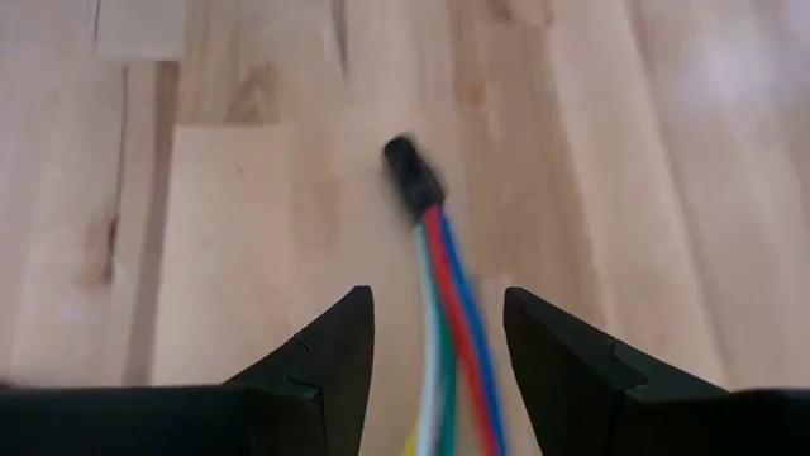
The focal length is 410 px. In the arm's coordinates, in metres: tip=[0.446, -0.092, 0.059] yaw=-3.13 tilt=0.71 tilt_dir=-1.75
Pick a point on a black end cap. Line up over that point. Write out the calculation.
Black end cap: at (411, 176)
Going straight down, the gripper lands at: (412, 328)
Error right in the picture ≈ -0.002 m
Error up in the picture ≈ 0.059 m
Picture right, in the arm's axes = (cos(yaw), sin(yaw)) = (cos(-3.13), sin(-3.13)) = (-1.000, -0.012)
Picture up, in the arm's axes = (-sin(yaw), cos(yaw)) = (0.012, -1.000)
Move = error right × picture right + error up × picture up = -0.002 × (-1.000, -0.012) + 0.059 × (0.012, -1.000) = (0.003, -0.059) m
New position = tip + move = (0.446, -0.092) + (0.003, -0.059) = (0.449, -0.151) m
Distance to move = √(0.003² + (-0.059)²) = 0.059 m
Lined up before the move (within 0.02 m)? 0.059 ≥ 0.02, so no
